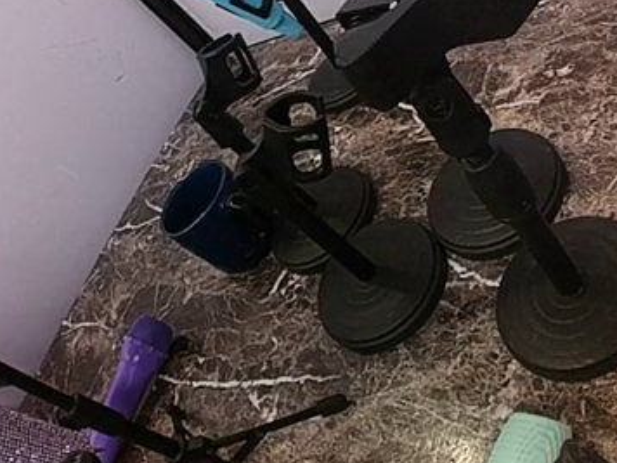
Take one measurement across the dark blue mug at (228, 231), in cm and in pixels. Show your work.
Actual size: about 11.7 cm
Edges: (179, 182), (259, 262)
Size in the image = sqrt((259 - 179)^2 + (262 - 182)^2) = 113 px
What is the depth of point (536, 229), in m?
0.288
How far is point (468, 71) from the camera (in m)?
0.551
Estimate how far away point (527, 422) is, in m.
0.281
